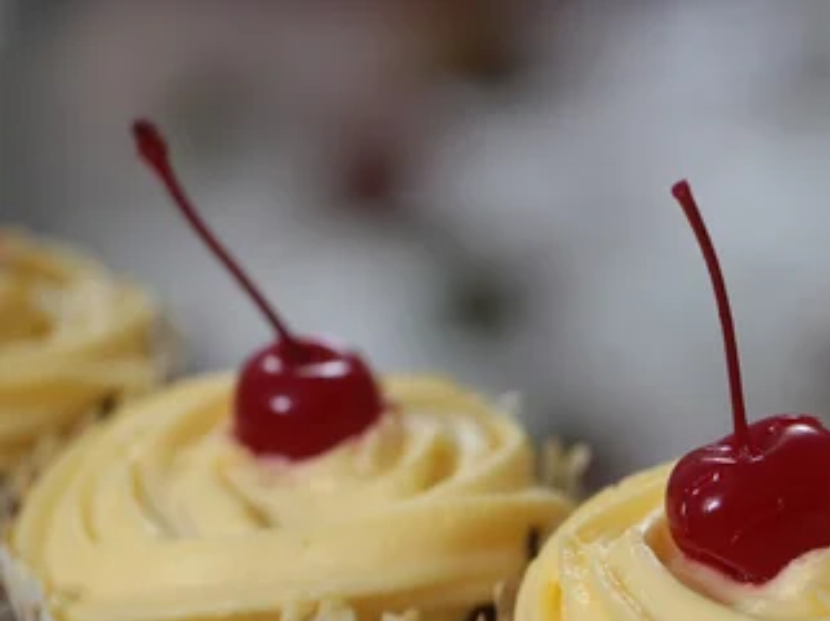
Operator: What is the true length of the cherry stem at <720, 311>, not its size in pixels? No need to be exact.
Robot: About 3 cm, I think.
Operator: How far off is the frosting swirl at <815, 619> from whoever took this picture? No need to be exact.
Robot: Approximately 33 cm.
Operator: Tell me the distance from the viewpoint to the cherry stem at <720, 311>. No need to be exact.
Robot: About 33 cm from the camera.
